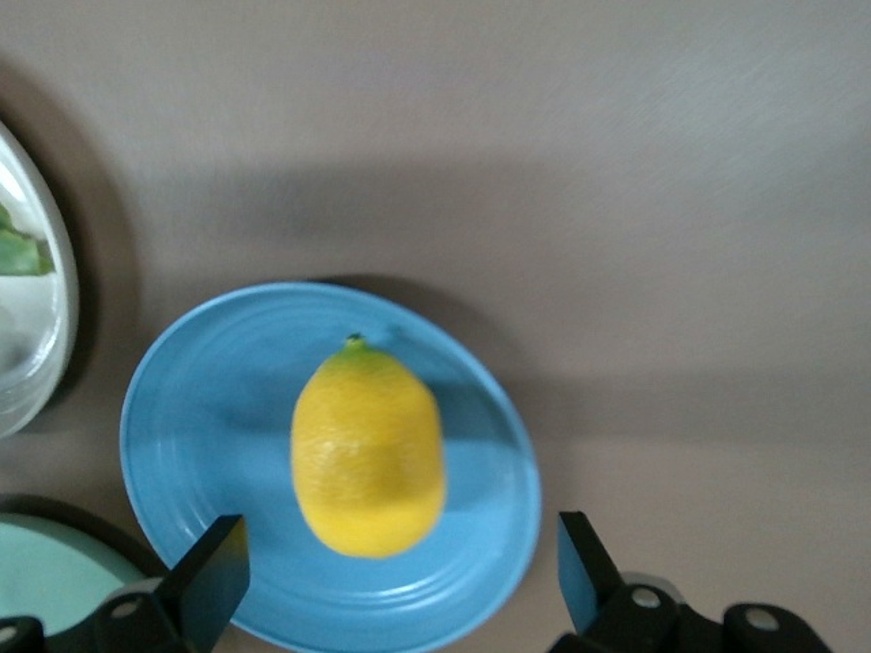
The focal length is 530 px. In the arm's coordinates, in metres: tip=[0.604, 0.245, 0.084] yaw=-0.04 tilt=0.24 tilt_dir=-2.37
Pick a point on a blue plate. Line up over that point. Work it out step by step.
Blue plate: pixel (477, 408)
Going straight down, the gripper lands at: (430, 445)
Error right in the picture ≈ 0.016 m
Error up in the picture ≈ 0.003 m
Picture right, in the arm's axes = (cos(yaw), sin(yaw)) = (cos(-0.04), sin(-0.04)) = (0.999, -0.040)
Picture up, in the arm's axes = (-sin(yaw), cos(yaw)) = (0.040, 0.999)
Move = error right × picture right + error up × picture up = 0.016 × (0.999, -0.040) + 0.003 × (0.040, 0.999) = (0.016, 0.002) m
Target = tip + move = (0.604, 0.245) + (0.016, 0.002) = (0.620, 0.247) m
Distance to move = √(0.016² + 0.002²) = 0.016 m
Lined up already (within 0.02 m)? 0.016 < 0.02, so yes
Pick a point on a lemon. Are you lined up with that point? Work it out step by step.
Lemon: pixel (368, 452)
Going straight down, the gripper lands at: (430, 445)
Error right in the picture ≈ -0.021 m
Error up in the picture ≈ 0.003 m
Picture right, in the arm's axes = (cos(yaw), sin(yaw)) = (cos(-0.04), sin(-0.04)) = (0.999, -0.040)
Picture up, in the arm's axes = (-sin(yaw), cos(yaw)) = (0.040, 0.999)
Move = error right × picture right + error up × picture up = -0.021 × (0.999, -0.040) + 0.003 × (0.040, 0.999) = (-0.021, 0.004) m
Target = tip + move = (0.604, 0.245) + (-0.021, 0.004) = (0.583, 0.249) m
Distance to move = √((-0.021)² + 0.004²) = 0.021 m
Lined up (within 0.02 m)? 0.021 ≥ 0.02, so no
